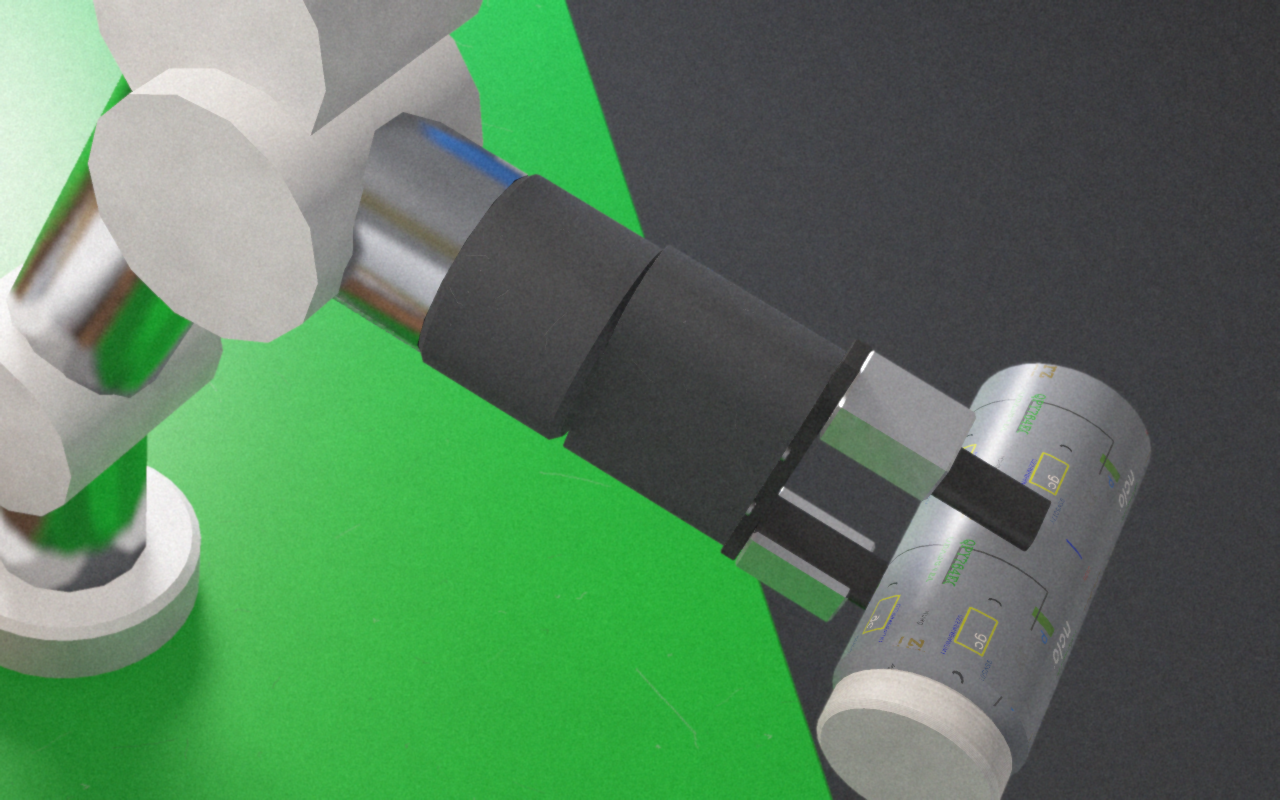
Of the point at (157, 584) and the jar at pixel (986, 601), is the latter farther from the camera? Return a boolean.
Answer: false
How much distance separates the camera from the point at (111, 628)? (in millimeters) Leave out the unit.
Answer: 796
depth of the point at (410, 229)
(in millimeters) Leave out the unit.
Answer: 555
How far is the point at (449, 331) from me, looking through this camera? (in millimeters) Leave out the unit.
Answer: 558
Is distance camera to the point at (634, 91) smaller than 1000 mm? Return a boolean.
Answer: false
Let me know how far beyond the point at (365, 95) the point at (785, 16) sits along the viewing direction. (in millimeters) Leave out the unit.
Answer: 2117
